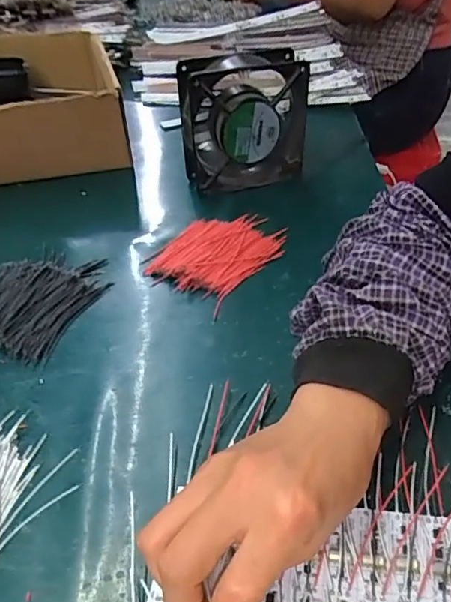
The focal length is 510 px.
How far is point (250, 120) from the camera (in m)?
0.488
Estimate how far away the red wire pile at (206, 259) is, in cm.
46.3
